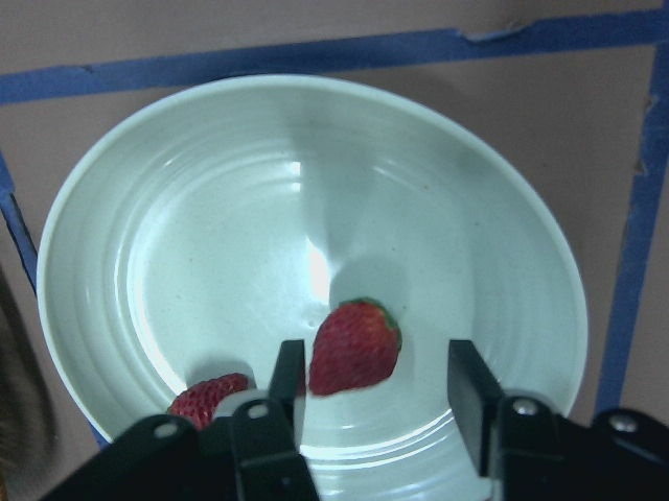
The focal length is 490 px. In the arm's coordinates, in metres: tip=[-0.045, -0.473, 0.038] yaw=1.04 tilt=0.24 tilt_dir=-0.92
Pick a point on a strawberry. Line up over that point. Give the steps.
Strawberry: at (359, 338)
Spot straight below the gripper: (381, 327)
Error right in the picture ≈ -0.008 m
Error up in the picture ≈ -0.002 m
Picture right, in the arm's axes = (cos(yaw), sin(yaw)) = (cos(1.04), sin(1.04)) = (0.506, 0.862)
Picture up, in the arm's axes = (-sin(yaw), cos(yaw)) = (-0.862, 0.506)
Move = error right × picture right + error up × picture up = -0.008 × (0.506, 0.862) + (-0.002) × (-0.862, 0.506) = (-0.002, -0.008) m
Target = tip + move = (-0.045, -0.473) + (-0.002, -0.008) = (-0.047, -0.481) m
Length of the move = √((-0.002)² + (-0.008)²) = 0.008 m
Lined up to begin with (within 0.02 m)? 0.008 < 0.02, so yes
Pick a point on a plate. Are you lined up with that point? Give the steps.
Plate: at (252, 203)
Spot straight below the gripper: (381, 327)
Error right in the picture ≈ -0.048 m
Error up in the picture ≈ 0.042 m
Picture right, in the arm's axes = (cos(yaw), sin(yaw)) = (cos(1.04), sin(1.04)) = (0.506, 0.862)
Picture up, in the arm's axes = (-sin(yaw), cos(yaw)) = (-0.862, 0.506)
Move = error right × picture right + error up × picture up = -0.048 × (0.506, 0.862) + 0.042 × (-0.862, 0.506) = (-0.060, -0.020) m
Target = tip + move = (-0.045, -0.473) + (-0.060, -0.020) = (-0.105, -0.493) m
Length of the move = √((-0.060)² + (-0.020)²) = 0.063 m
Lined up (within 0.02 m)? 0.063 ≥ 0.02, so no
